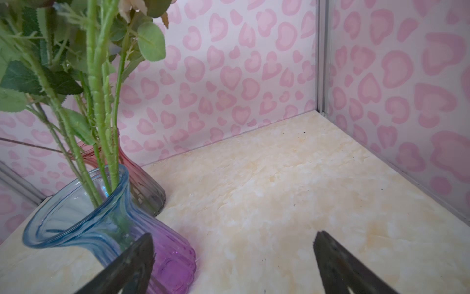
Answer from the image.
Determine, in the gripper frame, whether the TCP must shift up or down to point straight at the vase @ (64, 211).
down
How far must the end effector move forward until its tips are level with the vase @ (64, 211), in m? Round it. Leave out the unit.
0.08
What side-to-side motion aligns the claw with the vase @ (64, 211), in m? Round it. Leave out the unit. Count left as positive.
+0.20
